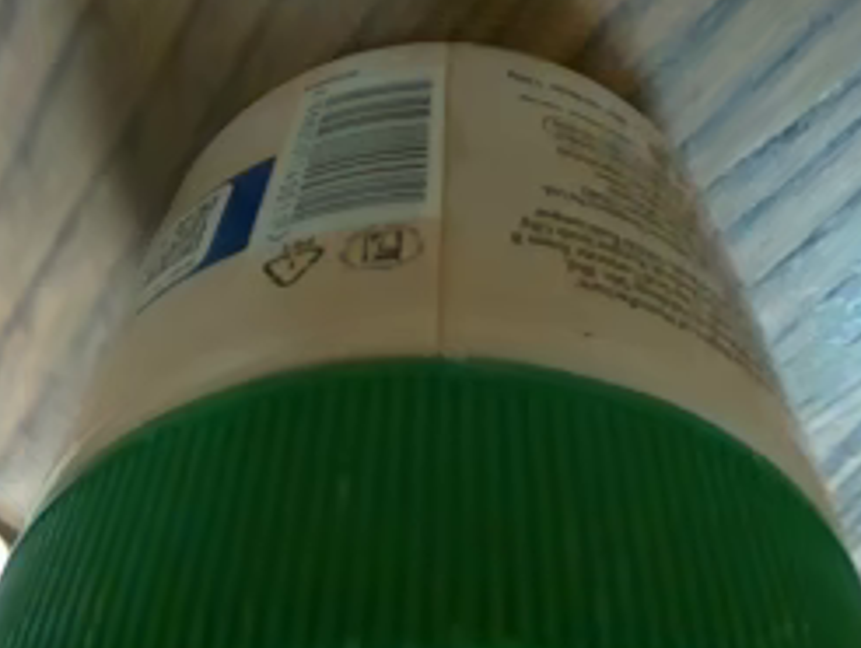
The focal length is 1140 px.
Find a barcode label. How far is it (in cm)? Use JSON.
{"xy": [358, 162], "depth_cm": 10.0}
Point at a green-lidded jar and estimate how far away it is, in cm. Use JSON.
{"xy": [428, 625], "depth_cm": 5.7}
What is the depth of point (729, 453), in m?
0.074
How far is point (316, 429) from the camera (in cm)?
6.9
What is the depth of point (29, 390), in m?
0.160
